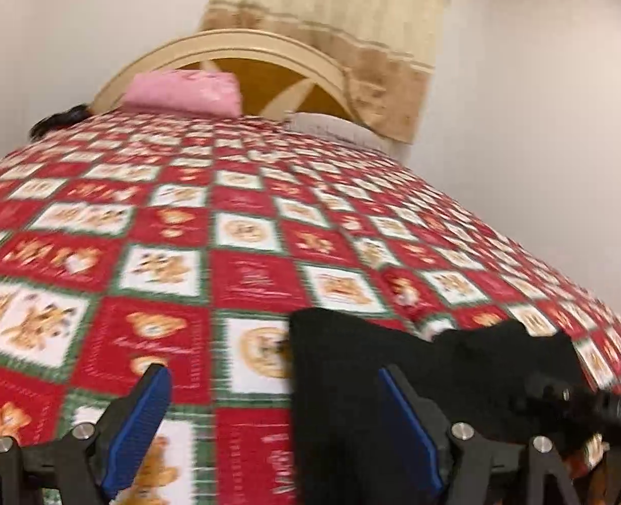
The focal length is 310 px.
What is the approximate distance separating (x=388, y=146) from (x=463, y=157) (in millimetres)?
640

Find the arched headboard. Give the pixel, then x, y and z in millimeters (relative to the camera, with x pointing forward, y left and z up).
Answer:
[230,47], at (1458, 410, 1191)

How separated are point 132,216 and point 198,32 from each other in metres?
1.670

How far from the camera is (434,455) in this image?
0.207ft

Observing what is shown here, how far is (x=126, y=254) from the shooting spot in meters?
0.273

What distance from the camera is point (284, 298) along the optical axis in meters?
0.288

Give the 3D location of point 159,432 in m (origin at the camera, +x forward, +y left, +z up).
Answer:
(0.137, 0.083, -0.099)

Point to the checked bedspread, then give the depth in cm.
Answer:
[78,253], 24.9 cm

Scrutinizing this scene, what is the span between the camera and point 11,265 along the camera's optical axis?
0.647 ft

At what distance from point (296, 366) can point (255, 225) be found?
0.774 feet

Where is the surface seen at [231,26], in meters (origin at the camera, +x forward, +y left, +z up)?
(1.412, 0.400, 1.328)

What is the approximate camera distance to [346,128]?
1.596m

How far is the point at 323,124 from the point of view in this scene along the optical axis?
1.561 meters

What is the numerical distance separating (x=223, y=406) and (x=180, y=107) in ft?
4.561

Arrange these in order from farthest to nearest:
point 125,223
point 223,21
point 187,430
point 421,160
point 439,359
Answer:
point 421,160, point 223,21, point 125,223, point 439,359, point 187,430

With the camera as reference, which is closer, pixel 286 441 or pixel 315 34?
pixel 286 441

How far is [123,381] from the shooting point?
0.156 metres

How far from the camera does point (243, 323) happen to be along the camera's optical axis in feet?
0.789

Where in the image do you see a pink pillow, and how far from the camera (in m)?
[184,90], 1.206 m

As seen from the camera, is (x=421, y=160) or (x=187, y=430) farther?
(x=421, y=160)
